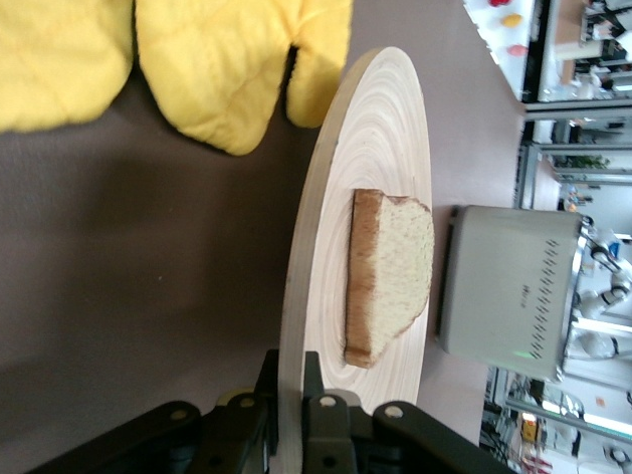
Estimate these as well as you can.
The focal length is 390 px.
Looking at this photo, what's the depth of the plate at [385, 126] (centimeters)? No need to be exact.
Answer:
26 cm
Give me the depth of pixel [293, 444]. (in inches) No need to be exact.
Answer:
5 in
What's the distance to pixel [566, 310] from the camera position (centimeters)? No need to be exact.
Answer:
51 cm
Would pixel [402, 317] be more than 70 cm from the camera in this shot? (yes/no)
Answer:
no
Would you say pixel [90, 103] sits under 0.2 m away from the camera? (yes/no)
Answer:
yes
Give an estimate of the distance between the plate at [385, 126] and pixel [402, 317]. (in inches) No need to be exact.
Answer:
5 in
